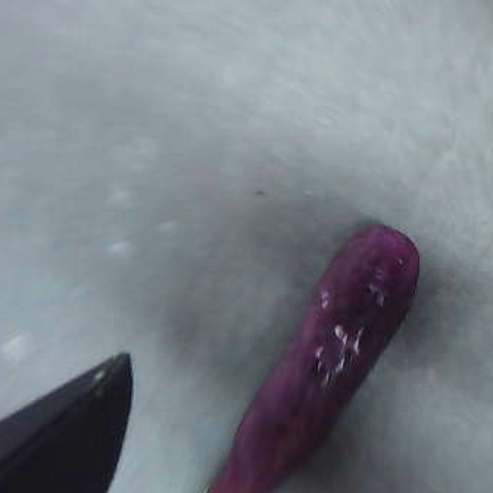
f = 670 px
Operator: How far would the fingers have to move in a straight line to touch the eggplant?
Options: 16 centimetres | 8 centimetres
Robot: 16 centimetres
